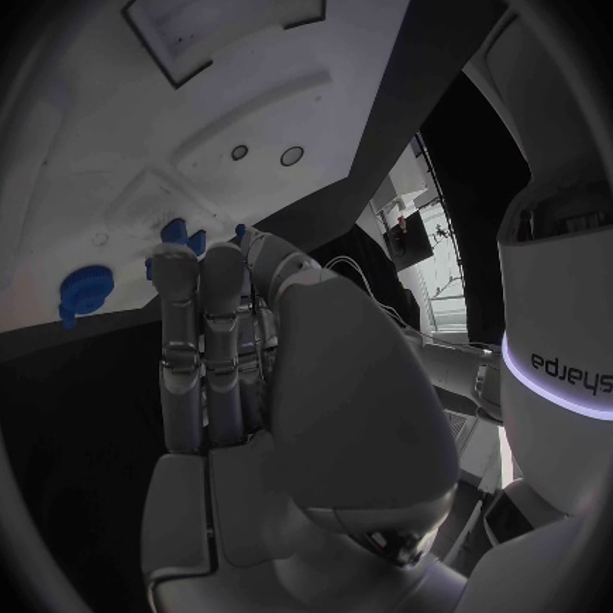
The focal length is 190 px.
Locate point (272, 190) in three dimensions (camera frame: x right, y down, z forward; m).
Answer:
(-0.037, -0.102, 0.194)

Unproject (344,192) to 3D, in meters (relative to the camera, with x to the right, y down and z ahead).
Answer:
(0.067, -0.161, 0.311)

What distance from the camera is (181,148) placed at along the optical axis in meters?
0.087

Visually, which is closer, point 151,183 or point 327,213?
point 151,183

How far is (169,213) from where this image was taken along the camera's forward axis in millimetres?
127

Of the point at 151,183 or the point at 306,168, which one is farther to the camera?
the point at 306,168

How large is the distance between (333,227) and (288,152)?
0.386 meters

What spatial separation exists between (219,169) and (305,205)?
0.180 meters

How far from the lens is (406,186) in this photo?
4.509ft

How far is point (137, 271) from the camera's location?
0.533 ft

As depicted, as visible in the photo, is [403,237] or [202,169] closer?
[202,169]

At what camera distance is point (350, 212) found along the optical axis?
1.471ft

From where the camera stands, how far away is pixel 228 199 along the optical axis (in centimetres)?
16.4

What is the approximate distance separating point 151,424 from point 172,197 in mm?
746

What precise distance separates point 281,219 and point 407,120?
0.693 feet

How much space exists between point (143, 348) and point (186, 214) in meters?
0.657

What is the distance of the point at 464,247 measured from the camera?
908mm

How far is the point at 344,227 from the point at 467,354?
455 millimetres

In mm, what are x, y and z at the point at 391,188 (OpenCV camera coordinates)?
(689, -779, 1364)

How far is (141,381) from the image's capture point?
52.4cm

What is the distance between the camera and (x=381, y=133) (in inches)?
7.01

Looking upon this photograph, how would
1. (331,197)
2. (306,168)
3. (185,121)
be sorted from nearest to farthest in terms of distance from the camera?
(185,121)
(306,168)
(331,197)

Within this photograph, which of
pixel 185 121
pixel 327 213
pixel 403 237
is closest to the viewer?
pixel 185 121
